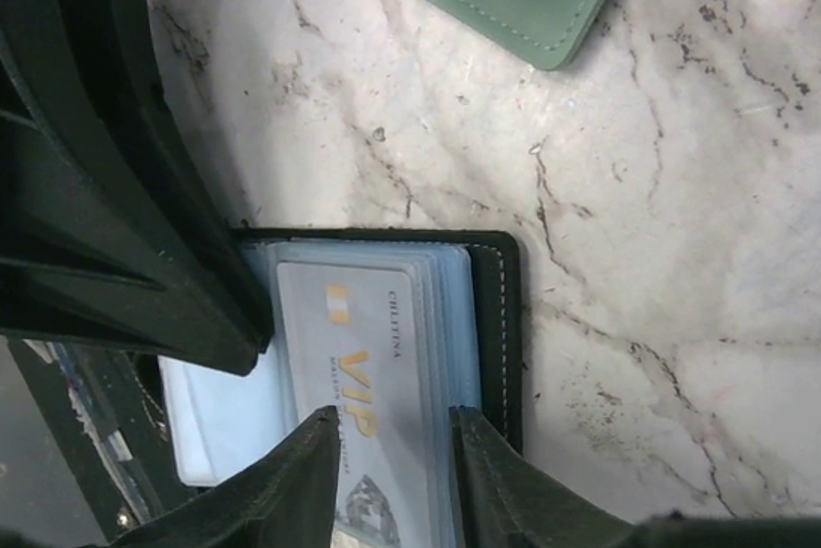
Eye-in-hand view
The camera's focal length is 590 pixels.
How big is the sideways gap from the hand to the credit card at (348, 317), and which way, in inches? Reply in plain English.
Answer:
Just about 0.5 inches left.
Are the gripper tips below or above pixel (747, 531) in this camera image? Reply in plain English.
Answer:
In the camera image, the gripper tips are above pixel (747, 531).
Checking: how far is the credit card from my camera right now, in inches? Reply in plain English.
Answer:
Approximately 6.4 inches.
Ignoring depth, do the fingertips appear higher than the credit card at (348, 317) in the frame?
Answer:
No.
